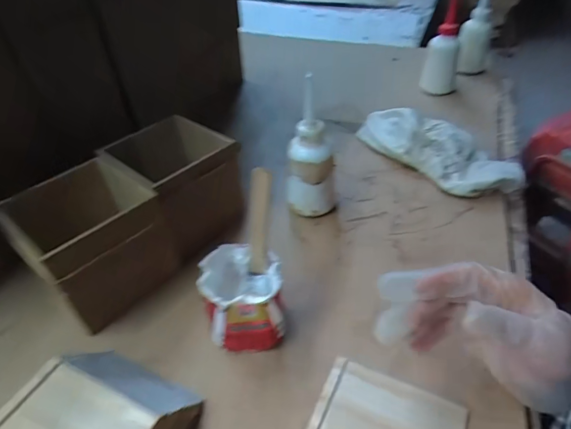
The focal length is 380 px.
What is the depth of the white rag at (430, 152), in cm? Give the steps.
Opposite edges: (372, 112), (509, 193)
Real size ≈ 22.9 cm
Size in the image = √((509 − 372)² + (193 − 112)²) = 159 px
Depth = focal length × real size ÷ size in the image = 380 × 22.9 ÷ 159 = 54.7 cm
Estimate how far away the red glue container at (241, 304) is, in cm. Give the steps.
Opposite edges: (240, 243), (240, 351)
Real size ≈ 9.9 cm
Size in the image = 351 − 243 = 108 px
Depth = focal length × real size ÷ size in the image = 380 × 9.9 ÷ 108 = 34.8 cm
